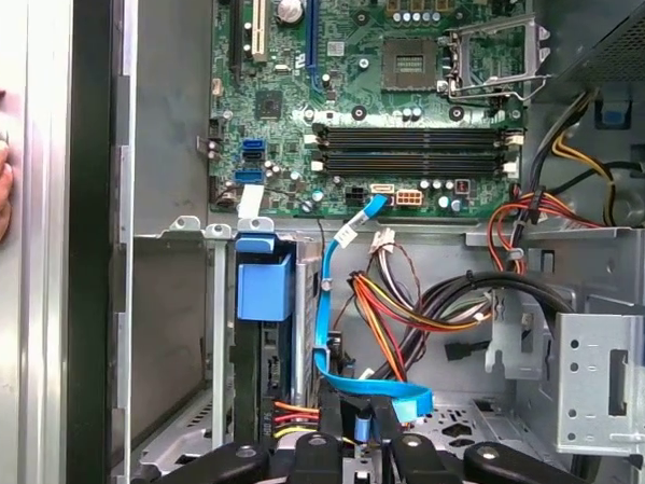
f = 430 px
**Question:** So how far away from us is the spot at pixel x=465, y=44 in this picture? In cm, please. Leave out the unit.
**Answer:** 31.8

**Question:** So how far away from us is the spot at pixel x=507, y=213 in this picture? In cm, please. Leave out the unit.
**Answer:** 31.8

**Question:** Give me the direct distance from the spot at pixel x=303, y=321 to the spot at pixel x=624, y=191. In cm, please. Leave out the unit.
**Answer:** 27.6

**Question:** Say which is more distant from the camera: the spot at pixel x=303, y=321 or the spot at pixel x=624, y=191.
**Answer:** spot at pixel x=624, y=191

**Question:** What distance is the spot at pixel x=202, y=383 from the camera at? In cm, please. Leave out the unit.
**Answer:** 33.8

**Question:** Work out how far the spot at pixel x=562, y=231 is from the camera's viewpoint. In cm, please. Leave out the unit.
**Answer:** 24.0

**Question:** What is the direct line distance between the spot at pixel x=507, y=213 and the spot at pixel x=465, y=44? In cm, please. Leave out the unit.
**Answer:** 13.1

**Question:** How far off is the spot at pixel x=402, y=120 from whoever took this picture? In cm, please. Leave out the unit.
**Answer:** 32.9

